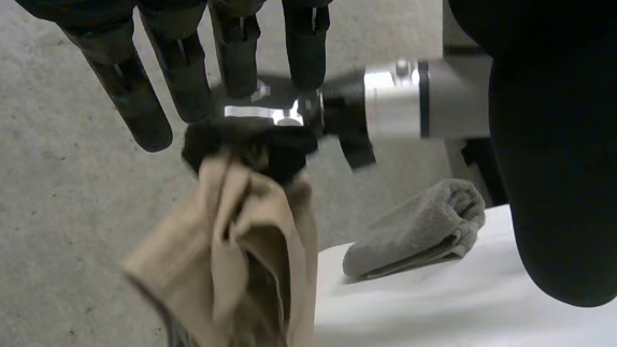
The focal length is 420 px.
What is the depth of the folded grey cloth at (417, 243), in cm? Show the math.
Physical span ~ 9.8 cm
Endpoints: (397, 209), (430, 264)
Span in pixels = sqrt((430 - 397)**2 + (264 - 209)**2) = 64 px
Depth = focal length * physical span / span in pixels = 420 * 9.8 / 64 = 64.3 cm
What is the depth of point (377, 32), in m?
1.453
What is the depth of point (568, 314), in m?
0.398
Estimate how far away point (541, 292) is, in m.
0.449
